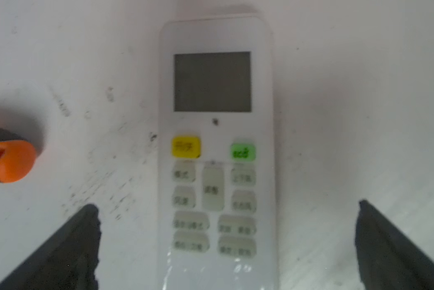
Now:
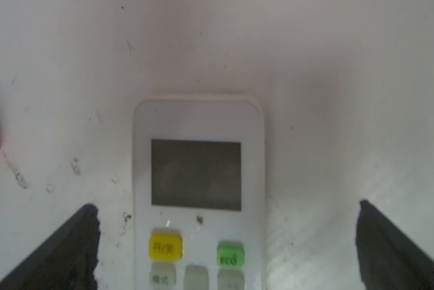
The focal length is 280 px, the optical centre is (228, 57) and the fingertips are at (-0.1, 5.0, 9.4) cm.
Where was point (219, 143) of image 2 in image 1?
[232, 53]
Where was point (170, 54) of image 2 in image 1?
out of view
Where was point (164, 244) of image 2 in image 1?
[185, 142]
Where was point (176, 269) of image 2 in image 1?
[195, 166]
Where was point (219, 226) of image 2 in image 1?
[232, 126]
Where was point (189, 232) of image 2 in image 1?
[206, 133]
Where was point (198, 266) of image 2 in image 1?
[214, 163]
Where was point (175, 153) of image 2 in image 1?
[194, 66]
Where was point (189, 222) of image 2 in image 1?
[206, 124]
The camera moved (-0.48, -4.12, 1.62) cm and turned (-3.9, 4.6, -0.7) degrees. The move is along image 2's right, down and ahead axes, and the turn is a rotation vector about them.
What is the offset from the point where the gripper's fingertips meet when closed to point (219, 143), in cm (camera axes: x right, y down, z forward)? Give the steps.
Match in image 1: (232, 53)
Lens distortion: small
Without the rotation = (232, 53) rotated by (3.9, -4.6, 0.7) degrees = (210, 34)
Disparity in y = 34 − 143 = -109 px
Pixels from centre = 34 − 57 = -23 px
Depth = (focal length × move down − pixels from centre × move ahead) / disparity = (280 × (-4.12) − (-23) × 1.62) / (-109) = (-1153.6 − (-37.26)) / (-109) = -1116.34 / (-109) = 10.2 cm
Right of the camera ≈ -0.4 cm
Down from the camera ≈ 2.9 cm
Offset = (right, down, depth) − fingertips = (-0.4, 2.9, 10.2) − (-0.1, 5.0, 9.4) = (-0.3, -2.1, 0.8) cm
Would closing now pinch that exact spot? no
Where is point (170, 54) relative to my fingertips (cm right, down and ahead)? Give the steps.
Match in image 1: out of view, so can't triangulate
Estimated depth ≈ 12.7 cm
Right of the camera = (x − centre x) × depth / focal length = (170 − 228) × 12.7 / 280 = -2.6 cm
Down from the camera = (y − centre y) × depth / focal length = (54 − 57) × 12.7 / 280 = -0.1 cm
Offset = (right, down, depth) − fingertips = (-2.6, -0.1, 12.7) − (-0.1, 5.0, 9.4) = (-2.5, -5.1, 3.3) cm
Would closing now pinch that exact spot? no
